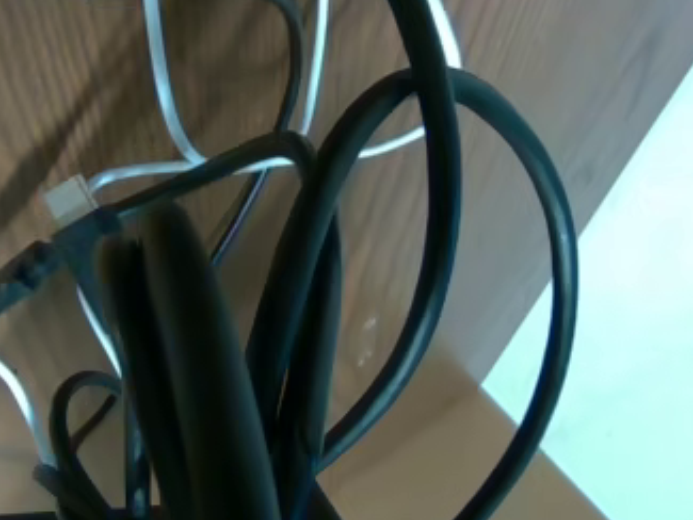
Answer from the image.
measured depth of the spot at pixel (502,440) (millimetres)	1060
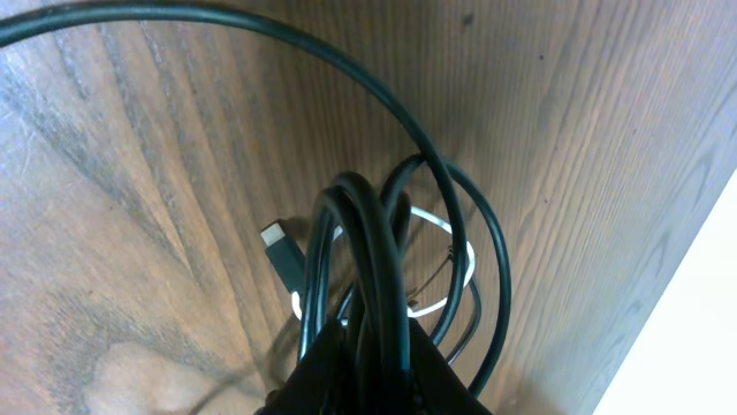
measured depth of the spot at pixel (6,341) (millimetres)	120
